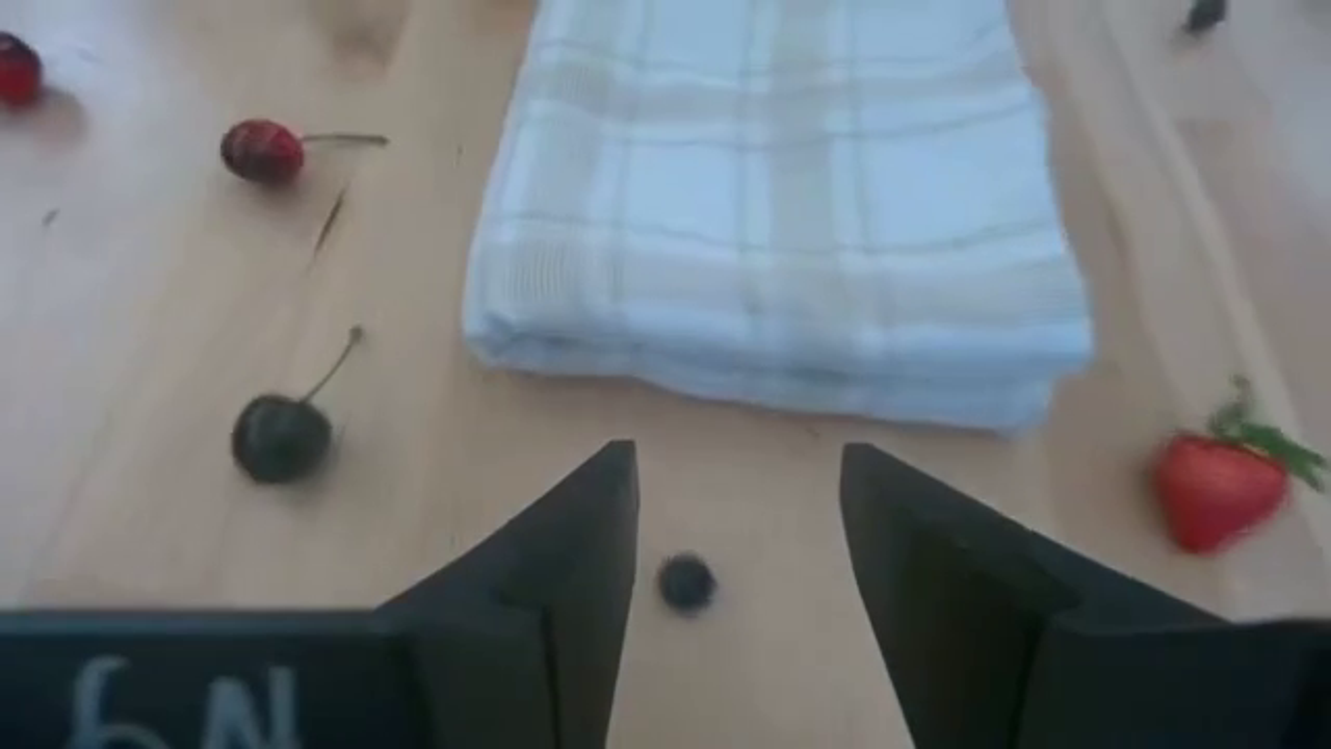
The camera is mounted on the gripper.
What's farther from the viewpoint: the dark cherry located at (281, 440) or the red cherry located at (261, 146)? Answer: red cherry
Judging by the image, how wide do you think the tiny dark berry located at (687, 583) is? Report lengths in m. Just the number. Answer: 0.016
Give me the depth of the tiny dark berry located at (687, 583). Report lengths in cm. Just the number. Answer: 18.1
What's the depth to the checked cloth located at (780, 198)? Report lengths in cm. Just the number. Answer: 19.9
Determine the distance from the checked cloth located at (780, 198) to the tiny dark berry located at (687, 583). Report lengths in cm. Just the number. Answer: 11.2
